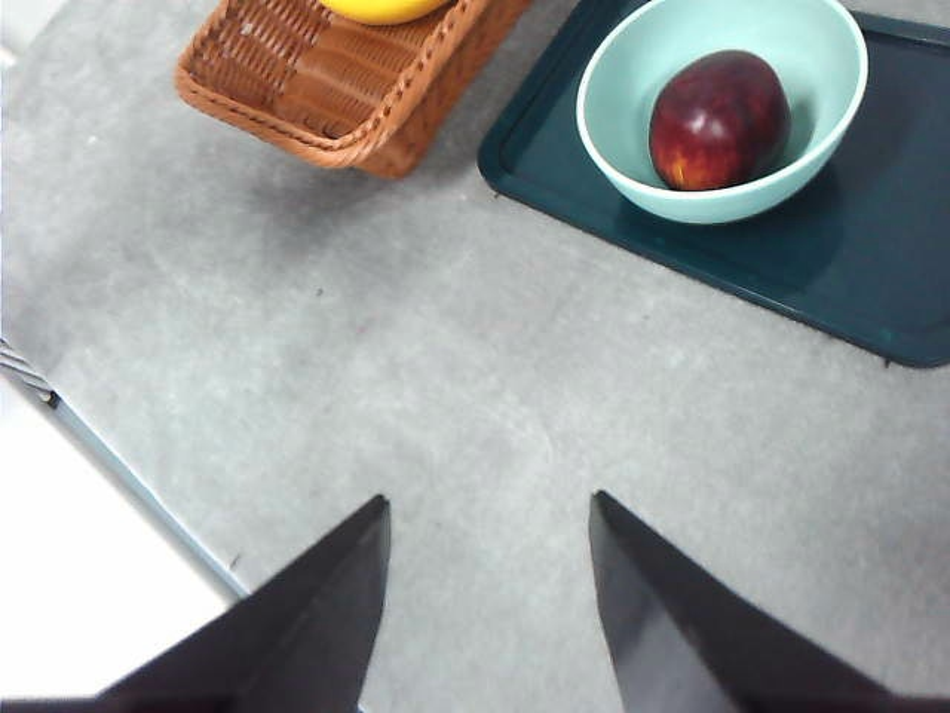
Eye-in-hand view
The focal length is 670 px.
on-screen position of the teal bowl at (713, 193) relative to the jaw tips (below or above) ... Above.
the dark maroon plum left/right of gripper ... Right.
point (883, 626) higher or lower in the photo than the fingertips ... Lower.
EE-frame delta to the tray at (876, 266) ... Right: 171 millimetres, up: 1 millimetre, forward: 185 millimetres.
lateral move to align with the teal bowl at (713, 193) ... Right: 91 millimetres.
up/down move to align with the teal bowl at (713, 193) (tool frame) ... It's 34 millimetres up.
